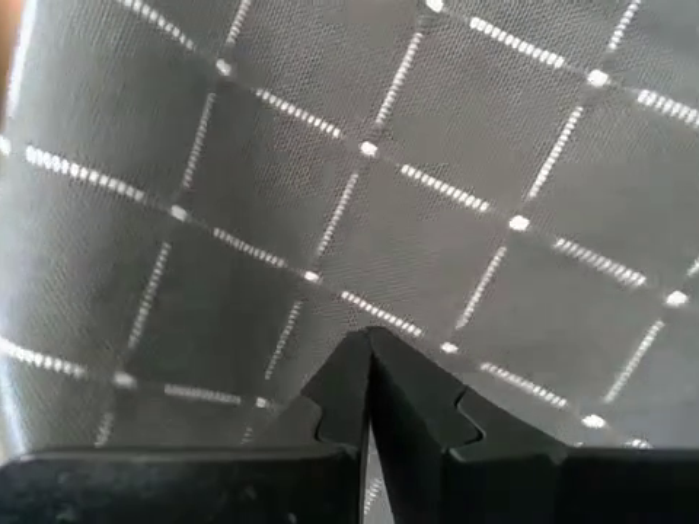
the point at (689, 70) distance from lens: 10cm.
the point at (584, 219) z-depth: 11cm.
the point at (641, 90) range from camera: 10cm.
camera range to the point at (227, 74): 11cm.
